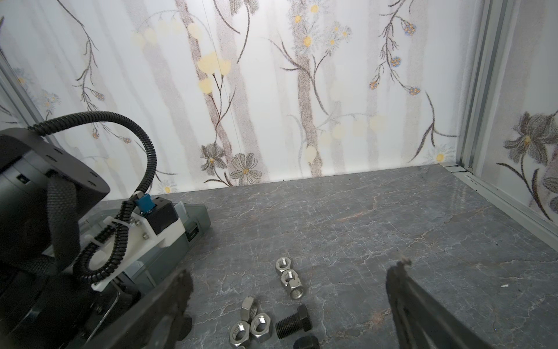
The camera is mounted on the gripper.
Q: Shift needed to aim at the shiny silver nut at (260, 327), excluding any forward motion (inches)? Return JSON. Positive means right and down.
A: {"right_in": -1.2, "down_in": 7.4}
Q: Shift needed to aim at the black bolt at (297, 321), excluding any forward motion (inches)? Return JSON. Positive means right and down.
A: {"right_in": 0.6, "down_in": 6.4}
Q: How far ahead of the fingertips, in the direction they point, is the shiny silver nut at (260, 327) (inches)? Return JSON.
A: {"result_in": 3.0}
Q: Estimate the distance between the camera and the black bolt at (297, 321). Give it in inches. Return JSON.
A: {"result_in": 9.0}
